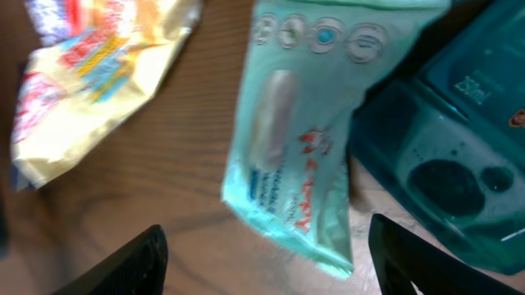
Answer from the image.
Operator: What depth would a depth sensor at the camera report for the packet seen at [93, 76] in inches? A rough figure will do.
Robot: 6 in
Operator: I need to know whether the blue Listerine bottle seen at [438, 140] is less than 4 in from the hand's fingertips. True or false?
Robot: True
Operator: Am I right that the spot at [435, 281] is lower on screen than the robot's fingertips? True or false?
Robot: True
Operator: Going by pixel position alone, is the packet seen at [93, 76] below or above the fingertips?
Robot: Above
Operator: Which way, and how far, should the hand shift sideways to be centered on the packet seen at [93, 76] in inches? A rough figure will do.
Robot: 4 in to the left
